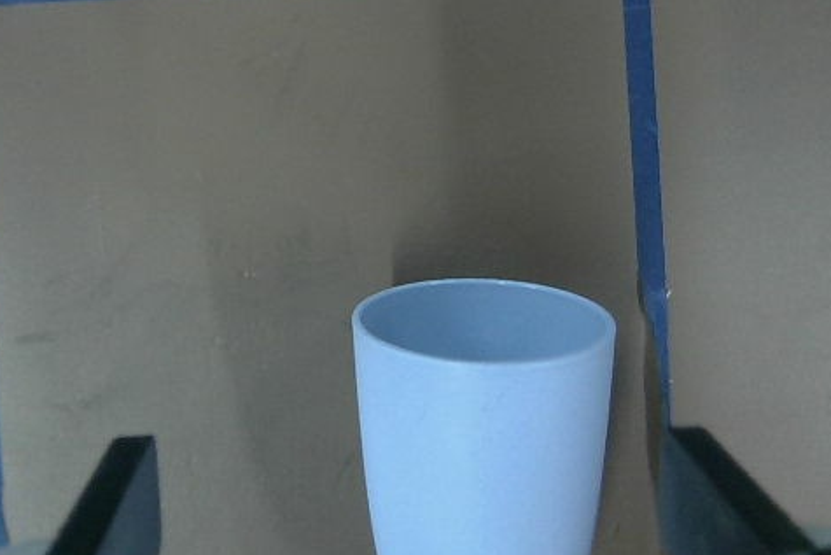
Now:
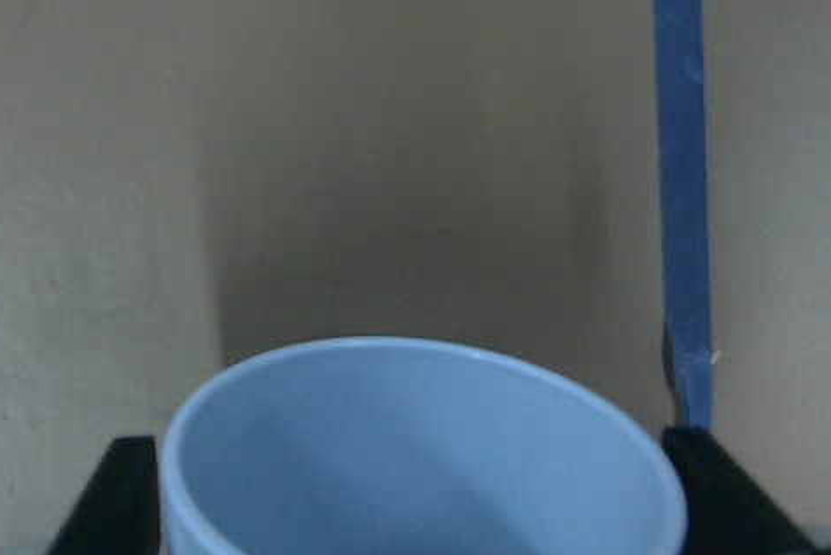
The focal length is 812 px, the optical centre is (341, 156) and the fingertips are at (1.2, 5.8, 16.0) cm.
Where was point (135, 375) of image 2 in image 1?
[332, 300]
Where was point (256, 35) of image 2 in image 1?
[409, 105]
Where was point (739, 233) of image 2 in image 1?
[680, 220]
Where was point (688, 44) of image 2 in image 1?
[647, 111]
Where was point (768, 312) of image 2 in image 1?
[698, 267]
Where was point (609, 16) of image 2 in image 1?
[603, 96]
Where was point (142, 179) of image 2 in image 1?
[342, 186]
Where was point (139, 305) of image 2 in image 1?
[336, 259]
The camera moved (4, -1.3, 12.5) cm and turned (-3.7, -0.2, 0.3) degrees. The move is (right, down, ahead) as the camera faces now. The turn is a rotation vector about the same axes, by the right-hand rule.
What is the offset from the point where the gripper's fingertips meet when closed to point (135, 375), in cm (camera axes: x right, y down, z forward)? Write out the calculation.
Same point in image 1: (332, 300)
Lens distortion: small
Without the rotation = (332, 300) rotated by (3.7, 0.2, -0.3) degrees = (336, 246)
Disparity in x = 336 - 135 = 201 px
Pixels from centre = 336 - 341 = -5 px
Depth = (focal length * move right - pixels from centre * move ahead) / disparity = (812 * 4 - (-5) * 12.5) / 201 = (3248 - (-62.5)) / 201 = 3310.5 / 201 = 16.5 cm
Right of the camera = (x - centre x) * depth / focal length = (135 - 341) * 16.5 / 812 = -4.2 cm
Down from the camera = (y - centre y) * depth / focal length = (375 - 156) * 16.5 / 812 = 4.5 cm
From the fingertips = (right, down, depth) - fingertips = (-4.2, 4.5, 16.5) - (1.2, 5.8, 16.0) = (-5.4, -1.3, 0.5) cm
Would the fingertips close on that exact spot? no
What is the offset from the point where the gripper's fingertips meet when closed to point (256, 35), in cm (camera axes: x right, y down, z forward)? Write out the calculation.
Same point in image 1: (409, 105)
Lens distortion: small
Without the rotation = (409, 105) rotated by (3.7, 0.2, -0.3) degrees = (412, 52)
Disparity in x = 412 - 256 = 156 px
Pixels from centre = 412 - 341 = 71 px
Depth = (focal length * move right - pixels from centre * move ahead) / disparity = (812 * 4 - 71 * 12.5) / 156 = (3248 - 887.5) / 156 = 2360.5 / 156 = 15.1 cm
Right of the camera = (x - centre x) * depth / focal length = (256 - 341) * 15.1 / 812 = -1.6 cm
Down from the camera = (y - centre y) * depth / focal length = (35 - 156) * 15.1 / 812 = -2.3 cm
From the fingertips = (right, down, depth) - fingertips = (-1.6, -2.3, 15.1) - (1.2, 5.8, 16.0) = (-2.8, -8.1, -0.9) cm
Would the fingertips close on that exact spot? no
